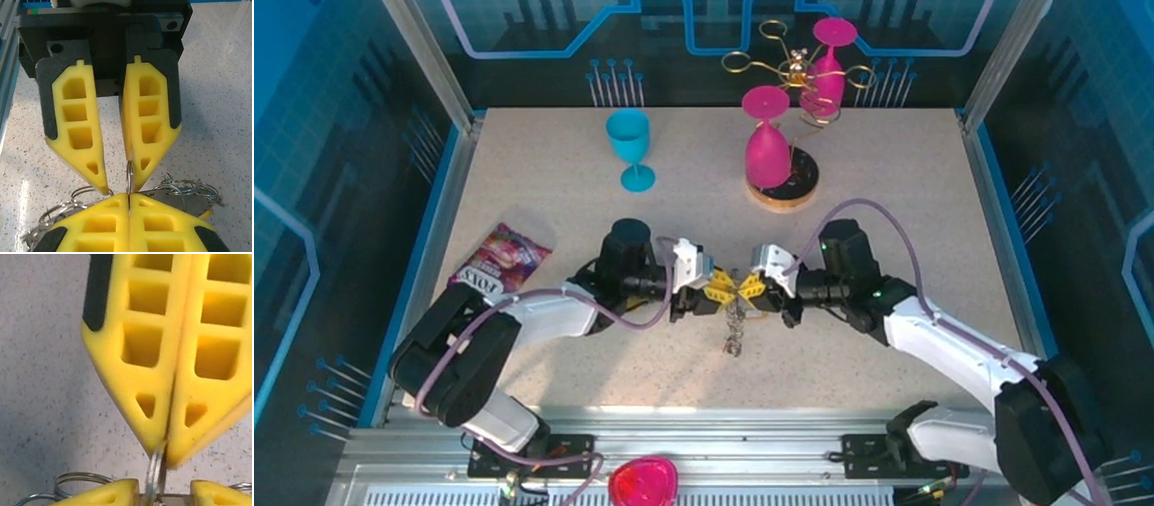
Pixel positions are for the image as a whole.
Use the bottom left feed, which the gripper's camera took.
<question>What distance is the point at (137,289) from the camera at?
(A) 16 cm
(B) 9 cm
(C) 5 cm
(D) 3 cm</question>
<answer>(B)</answer>
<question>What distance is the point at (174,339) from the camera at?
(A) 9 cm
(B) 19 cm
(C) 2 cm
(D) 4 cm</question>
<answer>(A)</answer>
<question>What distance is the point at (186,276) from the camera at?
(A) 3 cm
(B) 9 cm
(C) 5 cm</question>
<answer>(B)</answer>
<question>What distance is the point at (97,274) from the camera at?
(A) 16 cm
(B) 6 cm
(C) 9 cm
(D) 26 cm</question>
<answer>(C)</answer>
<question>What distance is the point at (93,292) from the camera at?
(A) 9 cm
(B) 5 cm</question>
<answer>(A)</answer>
